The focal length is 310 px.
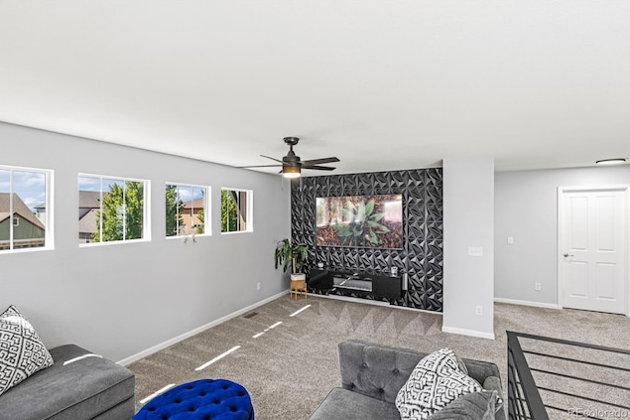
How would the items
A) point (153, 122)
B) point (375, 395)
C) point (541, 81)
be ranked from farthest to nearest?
point (153, 122) > point (375, 395) > point (541, 81)

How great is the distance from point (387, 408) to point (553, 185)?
523 centimetres

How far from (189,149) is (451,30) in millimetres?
3109

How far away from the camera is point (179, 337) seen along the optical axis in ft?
13.1

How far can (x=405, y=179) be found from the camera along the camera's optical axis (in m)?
5.53

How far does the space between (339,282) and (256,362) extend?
2.77 metres

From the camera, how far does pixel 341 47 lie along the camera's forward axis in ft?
4.56

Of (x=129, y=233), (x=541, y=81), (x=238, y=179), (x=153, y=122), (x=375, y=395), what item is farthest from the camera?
(x=238, y=179)

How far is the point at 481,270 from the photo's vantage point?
13.9 ft

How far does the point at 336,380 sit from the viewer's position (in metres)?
3.06

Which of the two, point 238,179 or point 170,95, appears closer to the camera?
point 170,95

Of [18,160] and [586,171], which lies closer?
[18,160]

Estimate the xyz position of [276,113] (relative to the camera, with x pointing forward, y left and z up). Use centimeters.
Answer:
(233, 29, 73)

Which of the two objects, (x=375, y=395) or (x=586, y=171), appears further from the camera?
(x=586, y=171)

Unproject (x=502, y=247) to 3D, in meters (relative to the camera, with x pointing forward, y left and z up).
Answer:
(5.67, -3.45, -0.69)

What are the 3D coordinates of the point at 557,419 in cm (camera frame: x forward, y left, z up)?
(250, -196, -169)

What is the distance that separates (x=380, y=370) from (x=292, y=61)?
2002 millimetres

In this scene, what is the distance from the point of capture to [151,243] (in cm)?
370

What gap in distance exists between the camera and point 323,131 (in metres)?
2.82

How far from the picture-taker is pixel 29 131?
2.69 metres

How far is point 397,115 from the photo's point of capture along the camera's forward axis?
2.39m

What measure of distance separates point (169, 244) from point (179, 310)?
0.87 m

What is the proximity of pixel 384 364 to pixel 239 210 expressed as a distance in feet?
12.5
